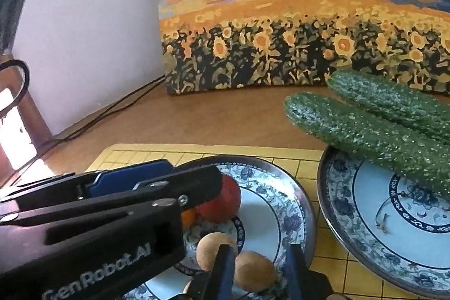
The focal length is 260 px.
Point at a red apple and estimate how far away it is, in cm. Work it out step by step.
Position in the image: (224, 207)
Edges: (208, 220), (237, 184)
Size in the image = √((237 − 208)² + (220 − 184)²) = 46 px
Real size ≈ 3.1 cm
Distance from the camera = focal length × real size / size in the image = 260 × 3.1 / 46 = 17.5 cm
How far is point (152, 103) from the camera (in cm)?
38.5
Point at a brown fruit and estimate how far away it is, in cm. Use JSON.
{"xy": [255, 272], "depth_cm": 13.1}
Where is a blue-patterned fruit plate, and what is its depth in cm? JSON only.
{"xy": [421, 241], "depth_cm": 14.1}
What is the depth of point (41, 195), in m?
0.10
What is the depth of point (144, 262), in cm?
6.2
